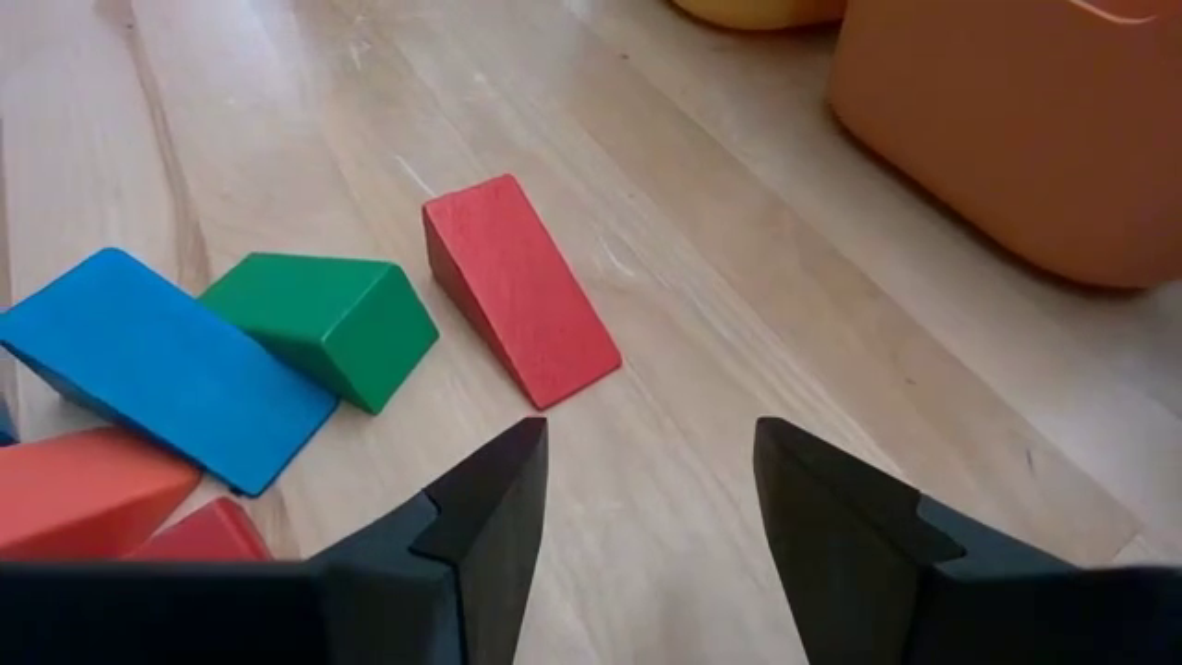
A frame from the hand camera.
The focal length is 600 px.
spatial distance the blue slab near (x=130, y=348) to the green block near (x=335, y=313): 4.4 centimetres
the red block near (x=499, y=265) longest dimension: 6.4 centimetres
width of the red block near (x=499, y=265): 3.1 centimetres
